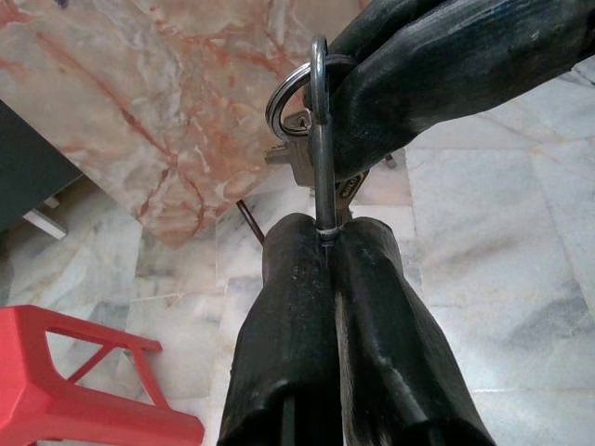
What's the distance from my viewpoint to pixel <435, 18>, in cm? 8.0 centimetres
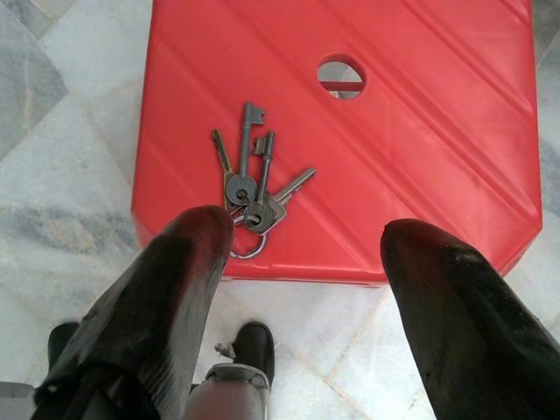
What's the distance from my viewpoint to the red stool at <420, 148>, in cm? 22.2 centimetres
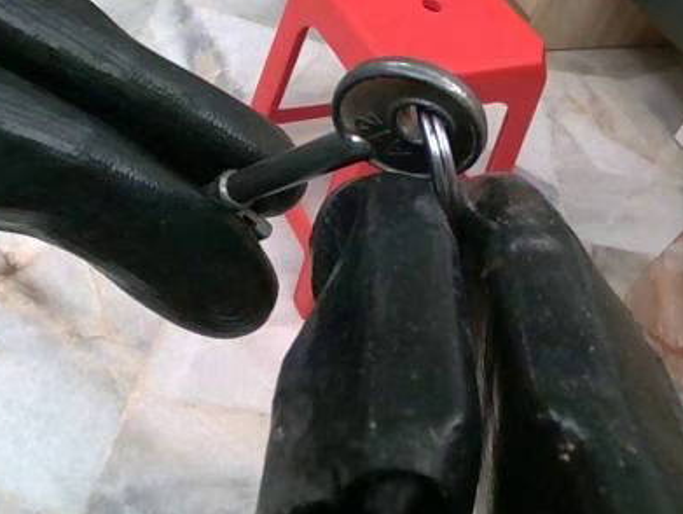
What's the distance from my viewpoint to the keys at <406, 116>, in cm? 8.9 centimetres
